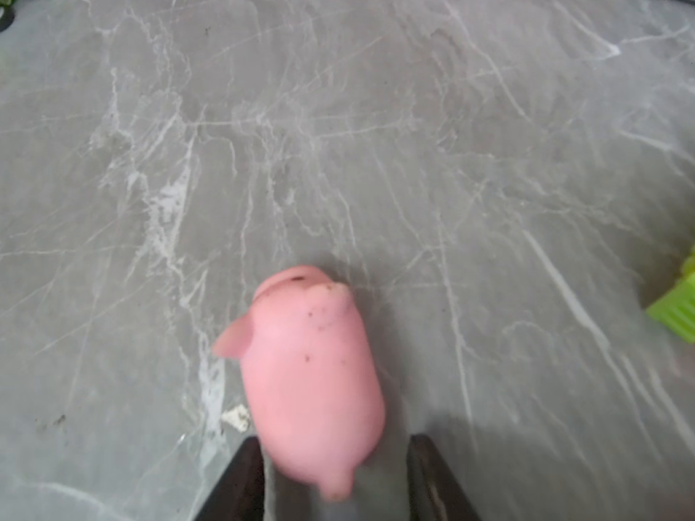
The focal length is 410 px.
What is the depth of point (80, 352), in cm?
12.6
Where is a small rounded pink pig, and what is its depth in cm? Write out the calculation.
Location: (298, 344)
Opposite edges: (251, 416), (371, 355)
Apparent size = √((371 - 251)² + (416 - 355)²) = 135 px
Real size ≈ 2.9 cm
Depth = focal length · real size / apparent size = 410 · 2.9 / 135 = 8.8 cm
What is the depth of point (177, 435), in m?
0.111
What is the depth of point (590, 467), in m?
0.092
